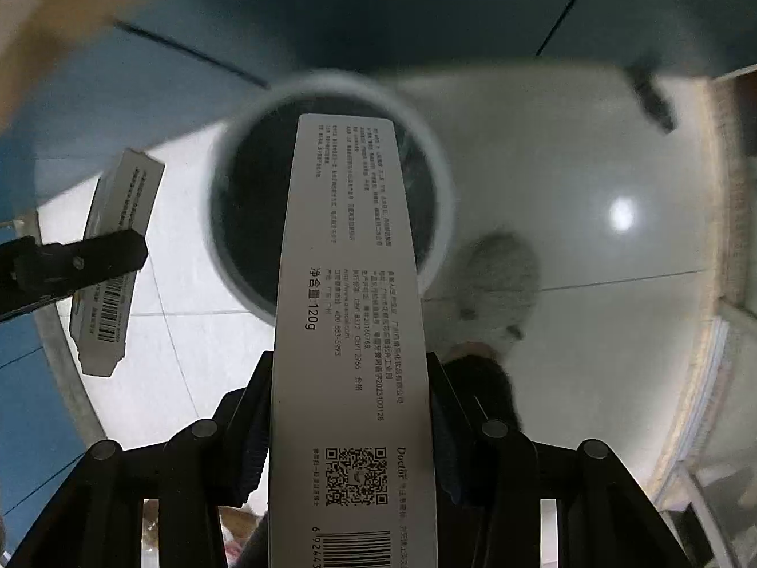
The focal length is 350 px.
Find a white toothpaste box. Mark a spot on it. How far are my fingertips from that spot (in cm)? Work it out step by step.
Where the fingertips would meet: at (351, 369), depth ≈ 12.9 cm
White toothpaste box: at (352, 544), depth ≈ 6.6 cm
Ahead = object depth - fingertip depth = 6.6 - 12.9 = -6.3 cm
Right of the fingertips ≈ 0.0 cm
Down from the fingertips ≈ 2.9 cm
Total distance = √(ahead² + right² + down²) = √((-6.3)² + 0.0² + 2.9²) = 6.9 cm
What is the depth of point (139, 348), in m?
0.735
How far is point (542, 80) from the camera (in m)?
0.399
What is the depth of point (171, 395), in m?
0.740
